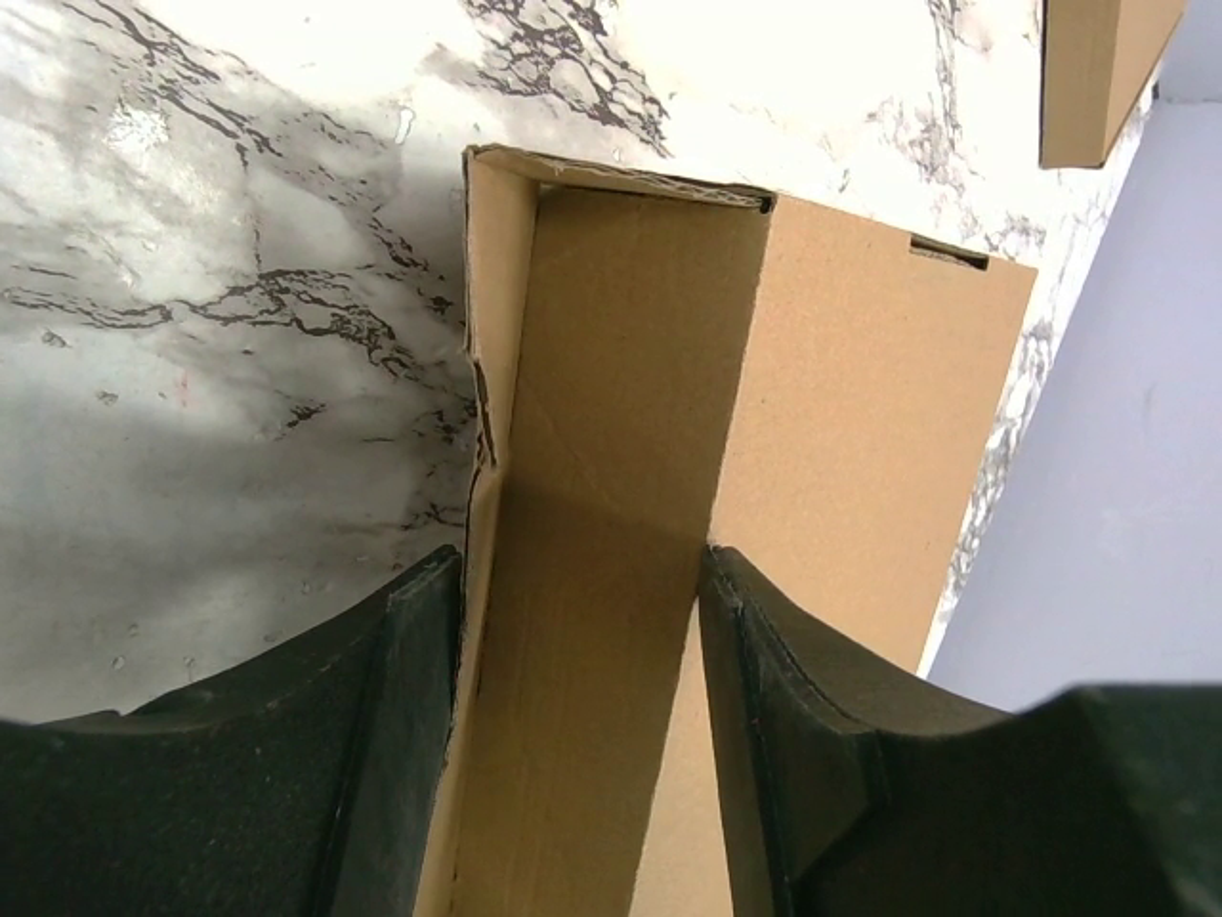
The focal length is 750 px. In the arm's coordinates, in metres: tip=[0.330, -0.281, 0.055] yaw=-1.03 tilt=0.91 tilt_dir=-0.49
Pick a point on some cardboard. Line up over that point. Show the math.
Cardboard: at (1104, 46)
Where the gripper would land: (486, 512)
Gap right in the image ≈ 0.378 m
Gap up in the image ≈ 0.107 m
Image right, in the arm's axes = (cos(yaw), sin(yaw)) = (cos(-1.03), sin(-1.03)) = (0.515, -0.857)
Image up, in the arm's axes = (-sin(yaw), cos(yaw)) = (0.857, 0.515)
Move = gap right × image right + gap up × image up = 0.378 × (0.515, -0.857) + 0.107 × (0.857, 0.515) = (0.286, -0.269) m
Goal = tip + move = (0.330, -0.281) + (0.286, -0.269) = (0.616, -0.550) m
Distance to move = √(0.286² + (-0.269)²) = 0.393 m
Lined up already (within 0.02 m)? 0.393 ≥ 0.02, so no
